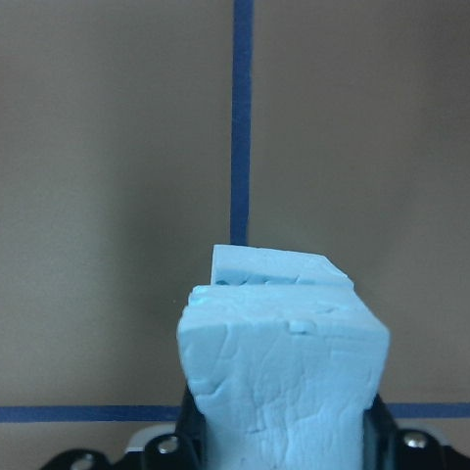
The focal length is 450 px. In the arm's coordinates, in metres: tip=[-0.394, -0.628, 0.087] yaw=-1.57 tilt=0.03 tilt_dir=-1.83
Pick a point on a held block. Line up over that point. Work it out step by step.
Held block: pixel (283, 376)
Where the gripper would land: (276, 399)
Error right in the image ≈ 0.000 m
Error up in the image ≈ 0.015 m
Image right, in the arm's axes = (cos(yaw), sin(yaw)) = (cos(-1.57), sin(-1.57)) = (0.001, -1.000)
Image up, in the arm's axes = (-sin(yaw), cos(yaw)) = (1.000, 0.001)
Move = error right × image right + error up × image up = 0.000 × (0.001, -1.000) + 0.015 × (1.000, 0.001) = (0.015, 0.000) m
Target = tip + move = (-0.394, -0.628) + (0.015, 0.000) = (-0.379, -0.628) m
Distance to move = √(0.015² + 0.000²) = 0.015 m
Lined up before moving (within 0.02 m)? 0.015 < 0.02, so yes
